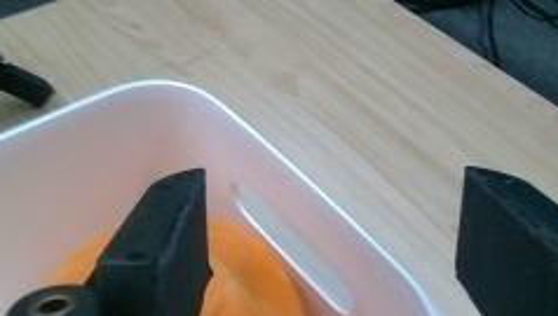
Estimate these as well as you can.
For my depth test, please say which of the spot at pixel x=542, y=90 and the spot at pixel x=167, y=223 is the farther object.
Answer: The spot at pixel x=542, y=90.
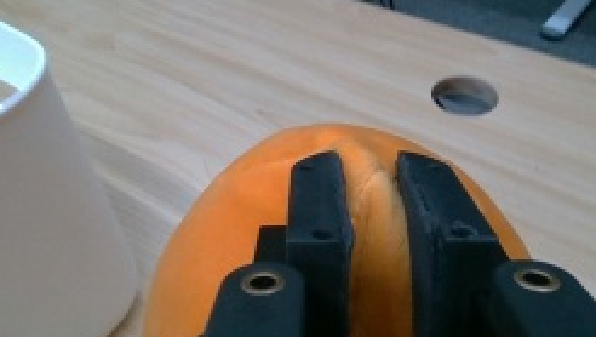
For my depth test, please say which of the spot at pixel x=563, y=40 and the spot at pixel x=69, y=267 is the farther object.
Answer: The spot at pixel x=563, y=40.
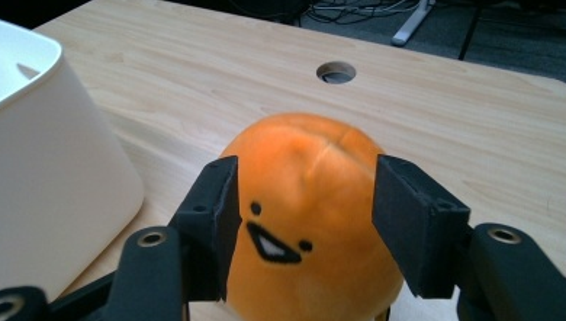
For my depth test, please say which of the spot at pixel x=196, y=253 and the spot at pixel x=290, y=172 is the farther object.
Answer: The spot at pixel x=290, y=172.
